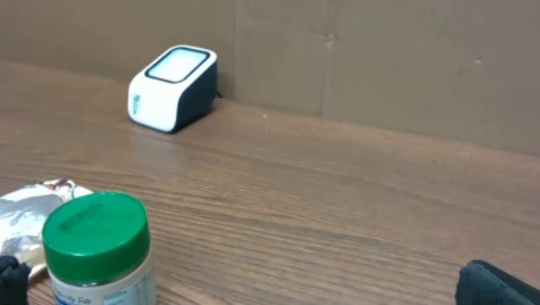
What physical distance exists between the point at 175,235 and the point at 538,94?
46.3cm

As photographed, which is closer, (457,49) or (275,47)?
(457,49)

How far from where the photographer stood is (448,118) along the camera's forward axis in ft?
1.929

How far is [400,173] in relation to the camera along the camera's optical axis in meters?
0.514

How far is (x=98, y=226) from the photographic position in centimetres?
27.4

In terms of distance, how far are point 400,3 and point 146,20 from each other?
0.413m

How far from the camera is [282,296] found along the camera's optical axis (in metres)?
0.340

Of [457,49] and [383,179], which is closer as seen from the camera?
[383,179]

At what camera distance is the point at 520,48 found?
1.706ft

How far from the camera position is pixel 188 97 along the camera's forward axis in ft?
1.886

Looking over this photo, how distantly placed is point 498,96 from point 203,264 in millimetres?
428

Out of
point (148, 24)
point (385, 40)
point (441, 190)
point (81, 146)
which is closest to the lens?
point (441, 190)

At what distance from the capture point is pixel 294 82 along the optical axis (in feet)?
2.127

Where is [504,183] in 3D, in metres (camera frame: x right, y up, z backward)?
(0.268, -0.035, -0.503)

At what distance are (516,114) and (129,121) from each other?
519 mm

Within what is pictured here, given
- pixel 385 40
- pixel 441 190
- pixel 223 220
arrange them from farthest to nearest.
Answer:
pixel 385 40
pixel 441 190
pixel 223 220

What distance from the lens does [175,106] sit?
1.832 ft

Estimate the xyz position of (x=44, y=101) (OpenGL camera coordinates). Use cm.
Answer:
(-35.8, 8.1, -66.1)

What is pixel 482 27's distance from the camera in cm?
52.4

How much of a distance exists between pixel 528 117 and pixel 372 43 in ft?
0.710

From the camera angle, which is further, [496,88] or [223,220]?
[496,88]

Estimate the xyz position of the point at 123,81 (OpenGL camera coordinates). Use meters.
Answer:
(-0.264, 0.128, -0.756)

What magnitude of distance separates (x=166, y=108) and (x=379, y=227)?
31.1 cm
